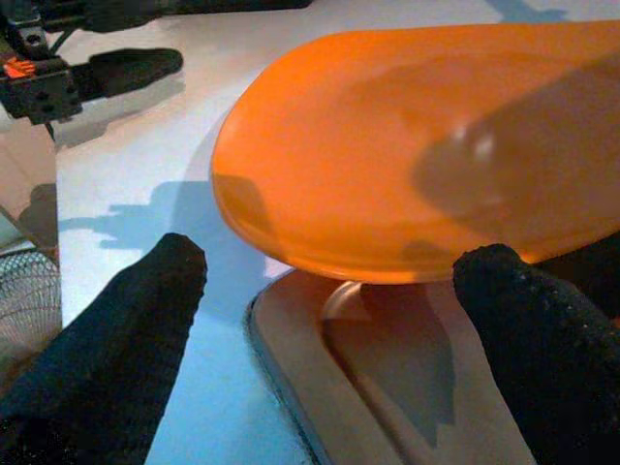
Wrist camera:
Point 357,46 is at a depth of 26 centimeters.
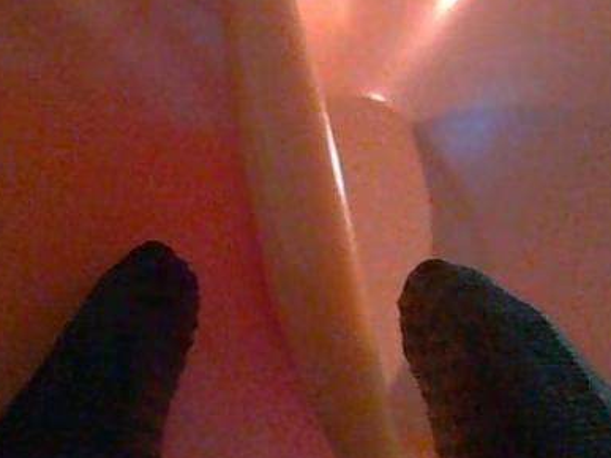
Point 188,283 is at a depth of 8 centimeters.
